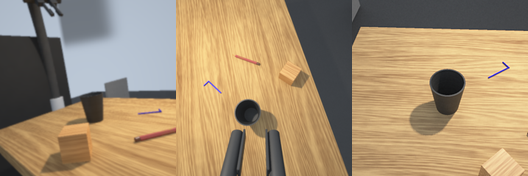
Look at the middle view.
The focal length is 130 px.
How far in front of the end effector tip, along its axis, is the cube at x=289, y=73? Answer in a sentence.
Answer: Along the tool axis, the cube at x=289, y=73 sits beyond the tool tip by 0.32 meters.
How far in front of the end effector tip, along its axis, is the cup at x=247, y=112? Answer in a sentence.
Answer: Along the tool axis, the cup at x=247, y=112 sits beyond the tool tip by 0.28 meters.
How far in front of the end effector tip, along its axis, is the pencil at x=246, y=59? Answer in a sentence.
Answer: Along the tool axis, the pencil at x=246, y=59 sits beyond the tool tip by 0.41 meters.
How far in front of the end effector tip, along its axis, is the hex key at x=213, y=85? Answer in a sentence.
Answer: Along the tool axis, the hex key at x=213, y=85 sits beyond the tool tip by 0.35 meters.
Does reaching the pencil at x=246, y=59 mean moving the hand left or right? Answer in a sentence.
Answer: Horizontally, the pencil at x=246, y=59 is offset from the gripper to the left.
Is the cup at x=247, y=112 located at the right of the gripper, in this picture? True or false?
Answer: false
